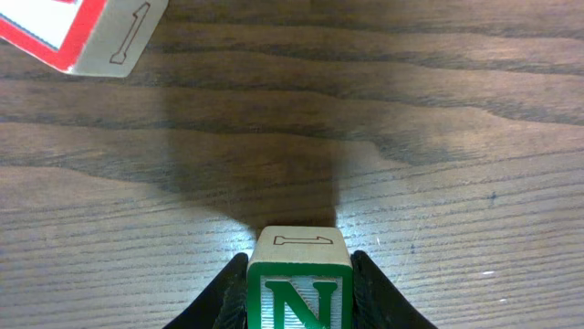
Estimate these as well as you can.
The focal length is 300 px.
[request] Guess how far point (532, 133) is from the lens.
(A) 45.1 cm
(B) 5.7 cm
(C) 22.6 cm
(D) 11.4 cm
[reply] (D) 11.4 cm
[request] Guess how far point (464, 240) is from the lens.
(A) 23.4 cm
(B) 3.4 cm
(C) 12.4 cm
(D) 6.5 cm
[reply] (C) 12.4 cm
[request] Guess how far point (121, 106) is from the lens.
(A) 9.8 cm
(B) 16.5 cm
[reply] (A) 9.8 cm
